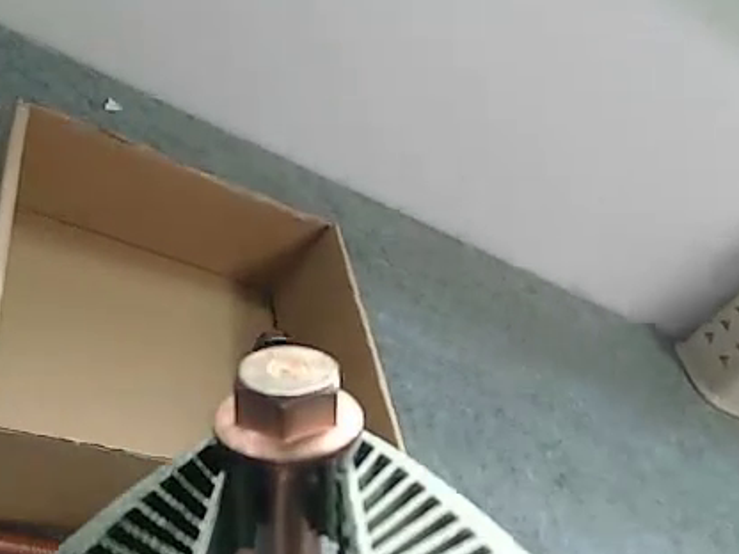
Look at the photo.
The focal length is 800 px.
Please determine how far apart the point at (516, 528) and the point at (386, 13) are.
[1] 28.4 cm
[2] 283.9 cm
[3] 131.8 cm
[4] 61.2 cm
1
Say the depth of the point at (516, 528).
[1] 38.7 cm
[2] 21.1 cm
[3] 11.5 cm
1
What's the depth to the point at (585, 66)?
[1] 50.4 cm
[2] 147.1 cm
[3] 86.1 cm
1
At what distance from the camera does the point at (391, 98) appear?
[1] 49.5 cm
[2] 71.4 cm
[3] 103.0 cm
1
